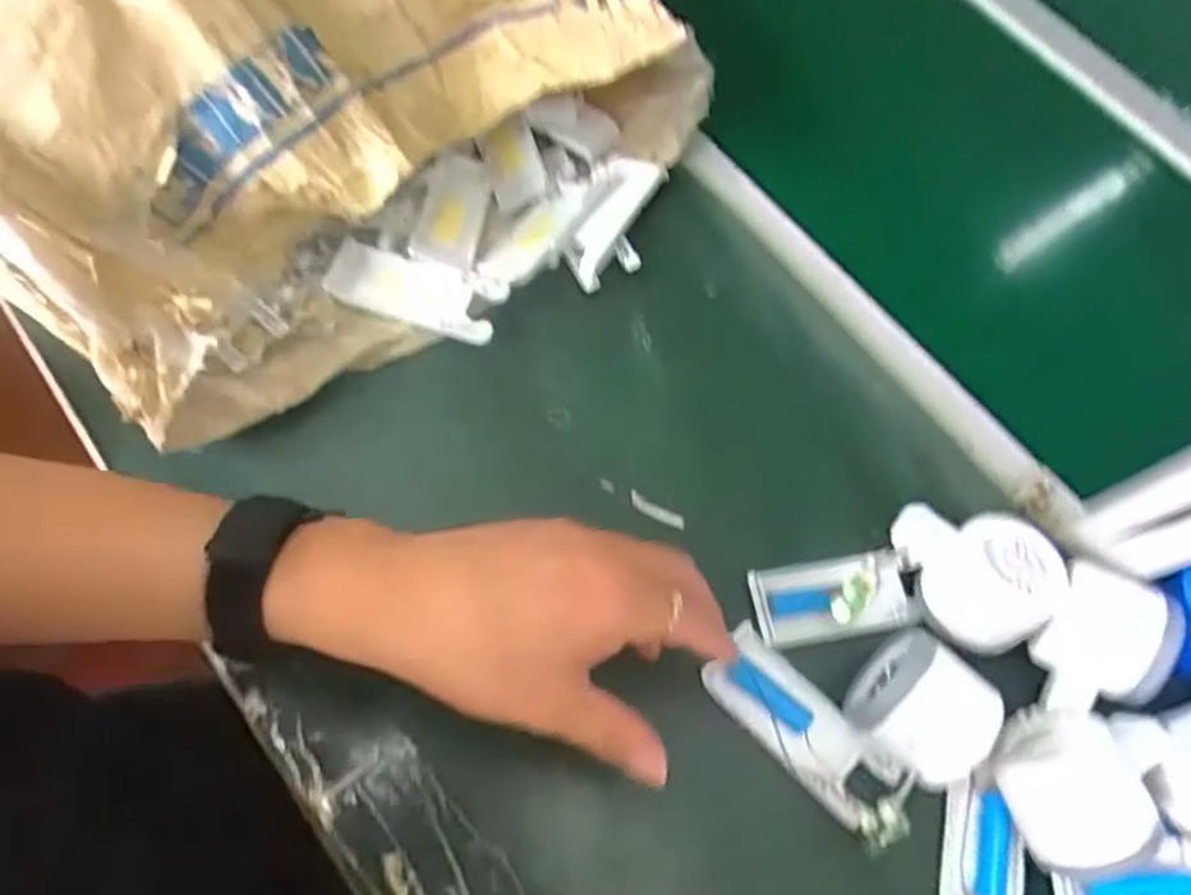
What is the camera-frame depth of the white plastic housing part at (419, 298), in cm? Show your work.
Opposite edges: (323, 275), (493, 332)
True size across the view: about 10.8 cm
Apparent size = sqrt((493 - 323)^2 + (332 - 275)^2) = 179 px
Focal length: about 810 px
Depth = focal length * true size / apparent size = 810 * 10.8 / 179 = 48.9 cm
